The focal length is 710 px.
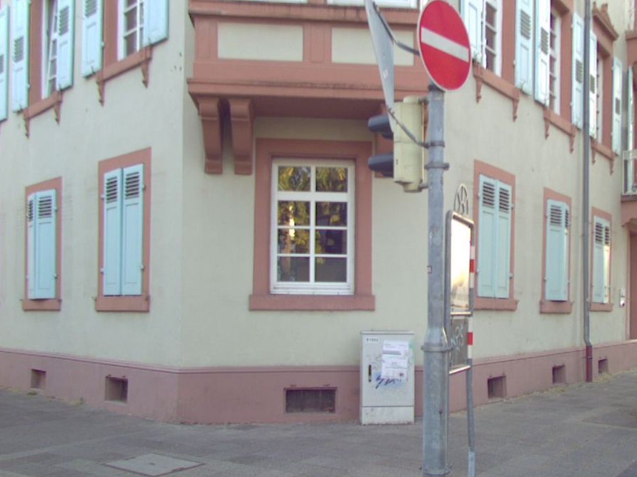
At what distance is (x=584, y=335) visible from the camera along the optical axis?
12662 millimetres

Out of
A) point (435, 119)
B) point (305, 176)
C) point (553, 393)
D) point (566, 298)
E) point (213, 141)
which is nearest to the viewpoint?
point (435, 119)

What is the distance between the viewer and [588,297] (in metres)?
12.4

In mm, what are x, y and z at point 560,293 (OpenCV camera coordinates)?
(3977, 873, 11412)

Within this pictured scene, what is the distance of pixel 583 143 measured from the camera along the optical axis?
1284 centimetres

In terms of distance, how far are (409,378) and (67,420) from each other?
13.9 ft

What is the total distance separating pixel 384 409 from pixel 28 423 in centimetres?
432

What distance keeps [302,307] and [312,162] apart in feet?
5.60

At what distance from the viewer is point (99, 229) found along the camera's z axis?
9.99 metres

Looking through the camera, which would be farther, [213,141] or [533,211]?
[533,211]

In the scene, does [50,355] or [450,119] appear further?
[50,355]

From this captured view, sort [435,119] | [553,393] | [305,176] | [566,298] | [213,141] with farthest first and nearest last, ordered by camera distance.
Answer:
[566,298]
[553,393]
[305,176]
[213,141]
[435,119]

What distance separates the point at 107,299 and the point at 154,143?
7.07 feet

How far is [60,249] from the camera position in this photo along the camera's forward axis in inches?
430

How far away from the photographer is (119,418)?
8907mm

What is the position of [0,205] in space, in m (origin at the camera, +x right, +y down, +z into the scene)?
(-5.48, -0.53, 12.89)

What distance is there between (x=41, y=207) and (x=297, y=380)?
5.44m

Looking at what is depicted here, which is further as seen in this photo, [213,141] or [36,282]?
[36,282]

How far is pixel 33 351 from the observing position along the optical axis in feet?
38.0

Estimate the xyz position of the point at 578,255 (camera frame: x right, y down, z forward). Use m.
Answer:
(4.65, 0.30, 12.46)

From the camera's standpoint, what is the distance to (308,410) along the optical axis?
27.6ft

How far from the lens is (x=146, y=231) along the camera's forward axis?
904 cm

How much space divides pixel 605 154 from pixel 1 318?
11617mm
